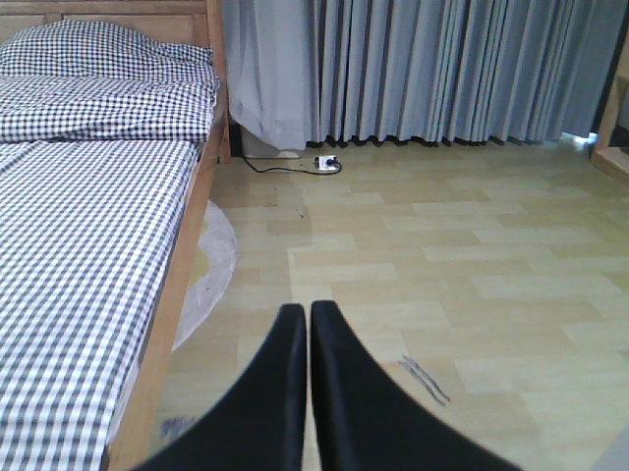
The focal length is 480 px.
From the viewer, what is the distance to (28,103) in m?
1.51

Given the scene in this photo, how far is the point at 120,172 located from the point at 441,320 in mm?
1044

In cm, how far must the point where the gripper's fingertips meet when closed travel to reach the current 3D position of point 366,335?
139.5

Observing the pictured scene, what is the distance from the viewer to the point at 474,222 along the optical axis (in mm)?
2085

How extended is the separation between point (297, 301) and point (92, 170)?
736 millimetres

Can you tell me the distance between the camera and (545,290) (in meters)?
1.67

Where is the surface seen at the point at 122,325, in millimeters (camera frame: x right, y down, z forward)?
(-290, 177, 783)

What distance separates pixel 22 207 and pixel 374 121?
208.0 cm

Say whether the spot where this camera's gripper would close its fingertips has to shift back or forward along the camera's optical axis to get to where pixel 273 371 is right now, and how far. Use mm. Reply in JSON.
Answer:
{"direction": "back", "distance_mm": 36}

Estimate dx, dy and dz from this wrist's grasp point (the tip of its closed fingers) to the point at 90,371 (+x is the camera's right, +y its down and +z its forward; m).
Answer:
(-0.300, 0.192, 0.572)

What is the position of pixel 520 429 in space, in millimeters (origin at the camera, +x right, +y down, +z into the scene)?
(525, 521, 1188)

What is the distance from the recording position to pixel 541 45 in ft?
8.68

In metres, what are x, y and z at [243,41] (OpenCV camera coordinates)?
(-0.300, -0.866, 2.436)

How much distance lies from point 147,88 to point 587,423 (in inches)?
65.06

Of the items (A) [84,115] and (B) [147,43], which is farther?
(B) [147,43]

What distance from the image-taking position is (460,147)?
286.0cm

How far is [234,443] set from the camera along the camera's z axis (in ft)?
0.21

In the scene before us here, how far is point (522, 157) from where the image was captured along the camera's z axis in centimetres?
274.3

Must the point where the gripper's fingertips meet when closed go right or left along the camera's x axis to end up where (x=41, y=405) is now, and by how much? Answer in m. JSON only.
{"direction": "left", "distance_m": 0.342}

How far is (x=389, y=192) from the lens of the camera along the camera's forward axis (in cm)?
231.8

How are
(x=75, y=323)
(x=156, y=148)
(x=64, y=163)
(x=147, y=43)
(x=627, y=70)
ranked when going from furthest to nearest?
(x=627, y=70)
(x=147, y=43)
(x=156, y=148)
(x=64, y=163)
(x=75, y=323)

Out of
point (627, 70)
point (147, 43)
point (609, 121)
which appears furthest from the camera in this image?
point (609, 121)

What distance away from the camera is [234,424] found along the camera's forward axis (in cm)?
6.9

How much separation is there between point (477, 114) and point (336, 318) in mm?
2917

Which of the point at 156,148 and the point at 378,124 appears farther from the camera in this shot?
the point at 378,124

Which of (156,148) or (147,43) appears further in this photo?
(147,43)

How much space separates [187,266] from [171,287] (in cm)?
17.6
